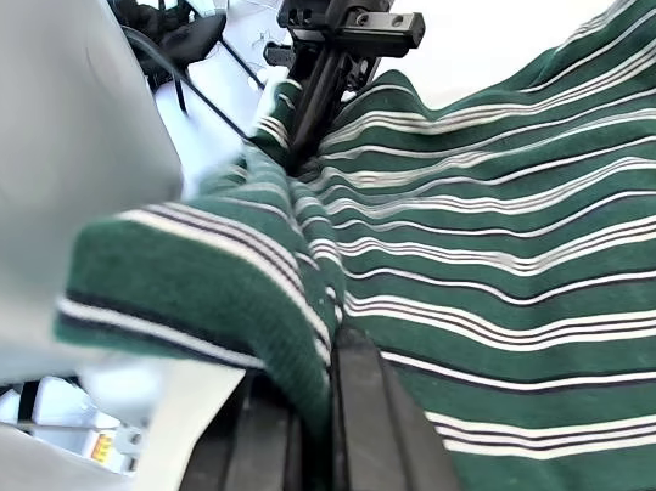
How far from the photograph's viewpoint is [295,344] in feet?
0.206

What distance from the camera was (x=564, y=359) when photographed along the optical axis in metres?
0.138

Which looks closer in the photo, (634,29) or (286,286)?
(286,286)

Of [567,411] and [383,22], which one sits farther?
[383,22]

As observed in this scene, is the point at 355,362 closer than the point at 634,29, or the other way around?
the point at 355,362

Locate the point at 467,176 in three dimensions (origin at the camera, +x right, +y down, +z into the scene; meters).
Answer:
(0.075, -0.036, 0.201)

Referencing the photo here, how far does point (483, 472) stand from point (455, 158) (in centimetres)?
15.8

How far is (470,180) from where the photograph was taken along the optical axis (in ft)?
0.653

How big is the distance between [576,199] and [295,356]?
169 millimetres

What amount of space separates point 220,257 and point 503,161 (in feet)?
0.601

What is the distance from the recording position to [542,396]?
0.136 meters

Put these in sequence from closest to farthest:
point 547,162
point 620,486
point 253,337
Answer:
point 253,337
point 620,486
point 547,162

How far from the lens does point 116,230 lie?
62 millimetres

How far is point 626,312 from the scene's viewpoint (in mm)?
143

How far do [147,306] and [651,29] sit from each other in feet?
0.996

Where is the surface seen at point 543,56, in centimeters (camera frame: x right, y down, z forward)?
(13.5, -11.8, 24.5)

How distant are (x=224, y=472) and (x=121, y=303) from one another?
0.032m

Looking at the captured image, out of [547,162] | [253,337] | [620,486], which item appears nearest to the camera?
[253,337]

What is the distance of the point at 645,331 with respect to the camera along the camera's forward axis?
0.140 meters

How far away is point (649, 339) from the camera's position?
0.139 metres

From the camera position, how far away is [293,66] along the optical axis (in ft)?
0.768

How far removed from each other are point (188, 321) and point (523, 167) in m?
0.192

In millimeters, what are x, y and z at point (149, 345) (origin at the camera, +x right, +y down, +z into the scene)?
(-30, 17, 61)
